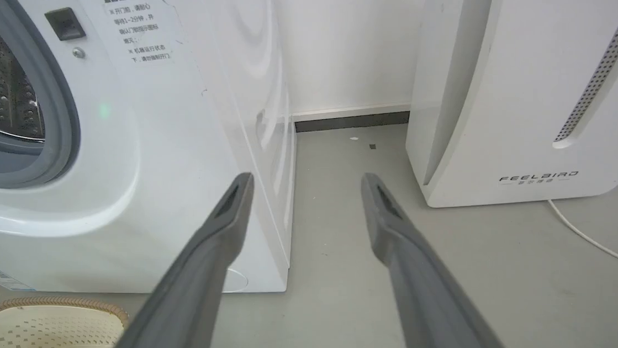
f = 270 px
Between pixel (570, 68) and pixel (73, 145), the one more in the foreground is pixel (73, 145).
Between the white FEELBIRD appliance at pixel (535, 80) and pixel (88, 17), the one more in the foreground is pixel (88, 17).
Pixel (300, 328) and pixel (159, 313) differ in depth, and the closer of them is pixel (159, 313).
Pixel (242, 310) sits 498 millimeters from the camera.
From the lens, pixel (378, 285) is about 504 millimeters away.
